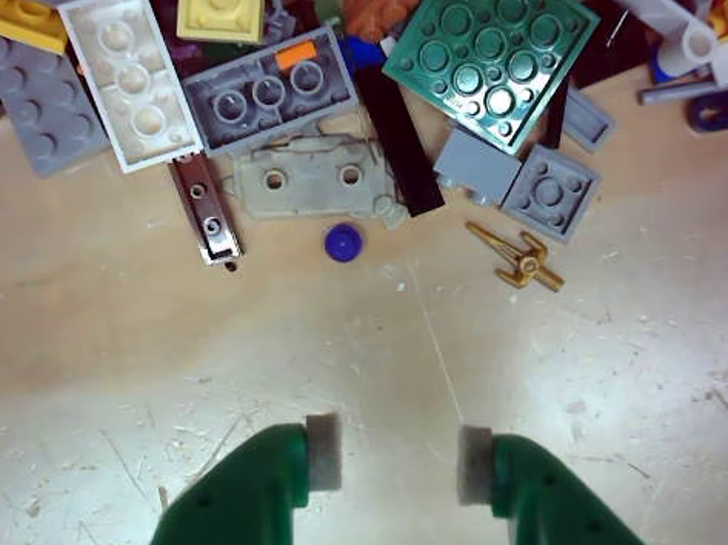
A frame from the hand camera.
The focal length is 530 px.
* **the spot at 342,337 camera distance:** 114 millimeters
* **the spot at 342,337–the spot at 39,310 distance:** 63 millimeters
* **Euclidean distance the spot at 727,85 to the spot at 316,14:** 88 millimeters
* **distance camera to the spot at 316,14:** 105 millimeters
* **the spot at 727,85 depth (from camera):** 117 millimeters
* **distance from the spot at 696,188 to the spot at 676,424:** 53 millimeters
